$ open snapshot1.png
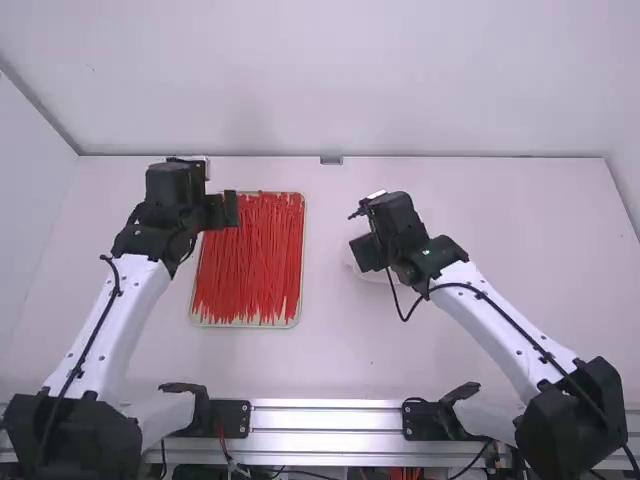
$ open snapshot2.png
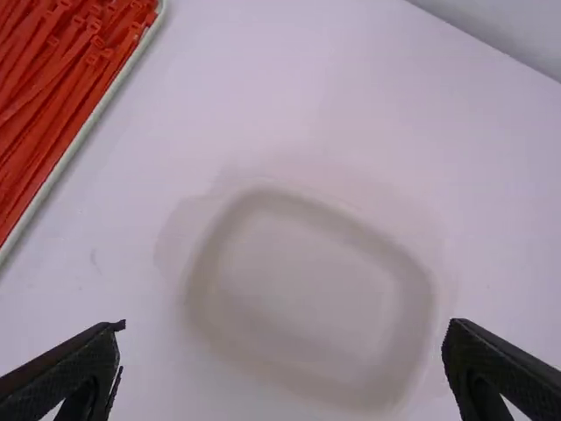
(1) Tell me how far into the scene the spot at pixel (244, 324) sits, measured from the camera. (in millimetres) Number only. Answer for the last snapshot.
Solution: 273
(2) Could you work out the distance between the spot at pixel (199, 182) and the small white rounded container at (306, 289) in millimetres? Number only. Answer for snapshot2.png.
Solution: 127
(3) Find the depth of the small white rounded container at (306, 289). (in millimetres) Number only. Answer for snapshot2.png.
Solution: 287
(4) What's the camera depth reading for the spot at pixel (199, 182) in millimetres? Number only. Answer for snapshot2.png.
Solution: 291
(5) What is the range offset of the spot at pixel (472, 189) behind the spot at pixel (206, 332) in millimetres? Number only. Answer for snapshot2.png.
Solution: 74
